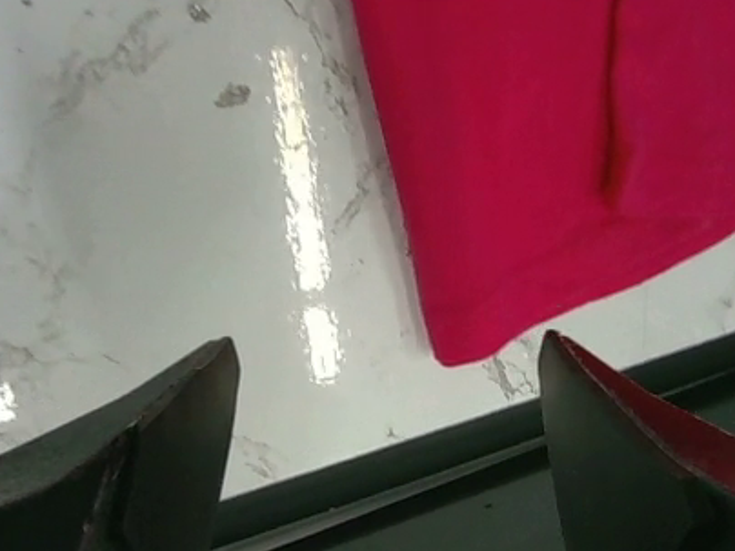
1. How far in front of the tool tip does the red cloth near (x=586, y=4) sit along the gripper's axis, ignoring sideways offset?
150 mm
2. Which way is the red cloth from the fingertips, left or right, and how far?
Right 71 mm
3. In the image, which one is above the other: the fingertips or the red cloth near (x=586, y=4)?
The red cloth near (x=586, y=4)
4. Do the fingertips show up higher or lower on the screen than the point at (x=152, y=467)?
Higher
